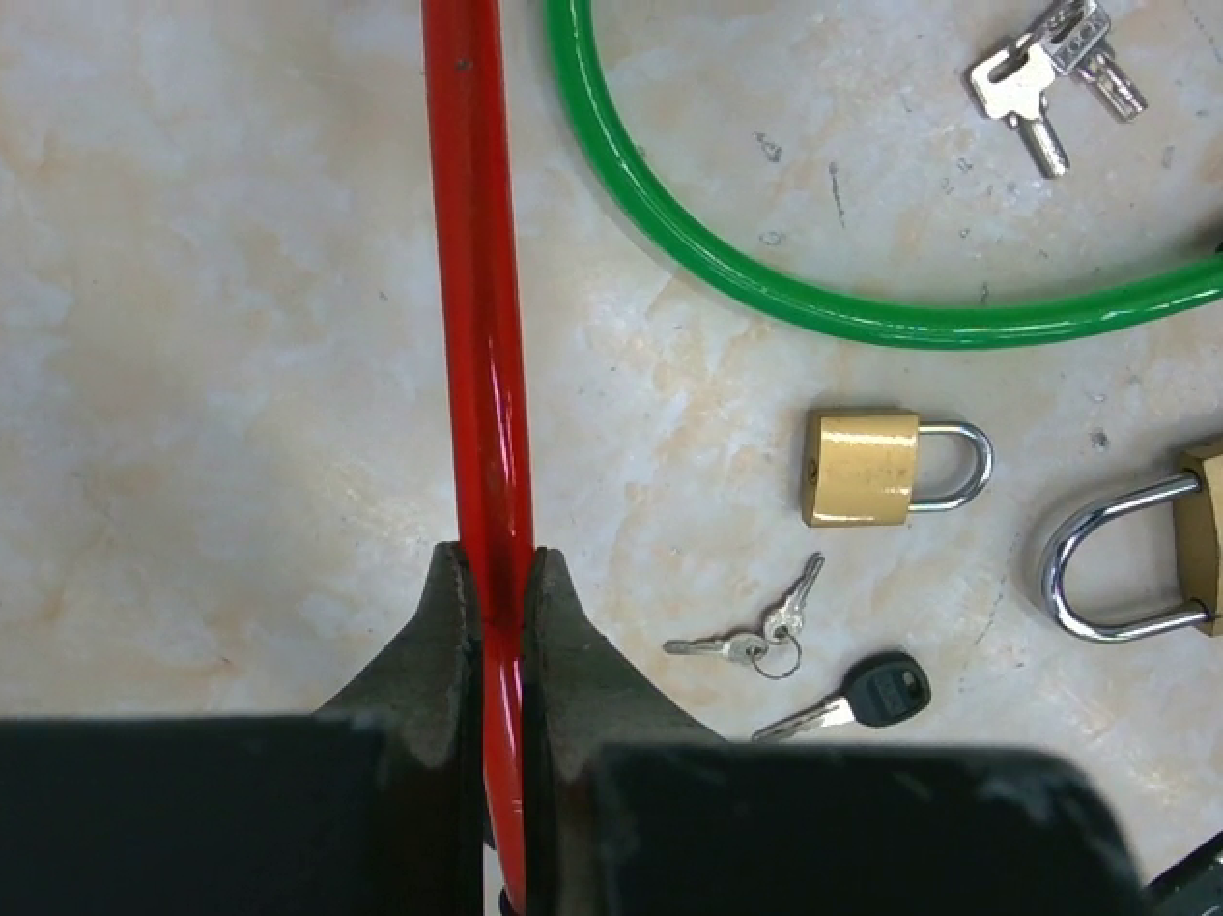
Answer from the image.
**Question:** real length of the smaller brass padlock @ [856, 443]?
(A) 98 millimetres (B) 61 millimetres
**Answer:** (B)

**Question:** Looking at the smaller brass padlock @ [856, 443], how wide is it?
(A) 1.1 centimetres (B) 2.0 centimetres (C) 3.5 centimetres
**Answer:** (C)

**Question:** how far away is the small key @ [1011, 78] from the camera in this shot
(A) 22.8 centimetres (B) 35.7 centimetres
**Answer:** (A)

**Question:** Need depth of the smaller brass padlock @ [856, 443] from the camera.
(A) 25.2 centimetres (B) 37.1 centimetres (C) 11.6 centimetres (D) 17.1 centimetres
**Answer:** (A)

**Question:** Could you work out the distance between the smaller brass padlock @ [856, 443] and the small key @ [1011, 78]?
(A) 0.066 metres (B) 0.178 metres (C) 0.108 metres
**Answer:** (C)

